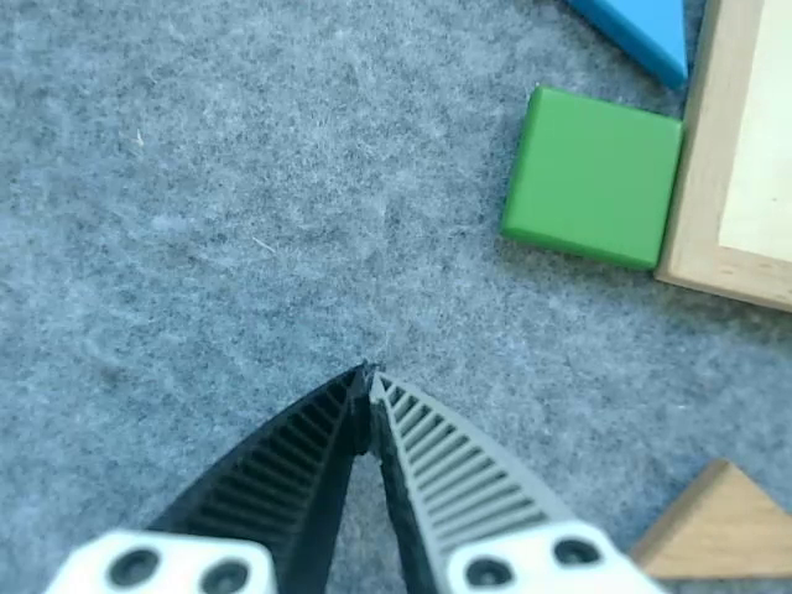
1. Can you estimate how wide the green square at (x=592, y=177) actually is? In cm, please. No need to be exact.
Maybe 4 cm.
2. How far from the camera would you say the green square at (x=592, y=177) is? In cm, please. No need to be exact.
13 cm.
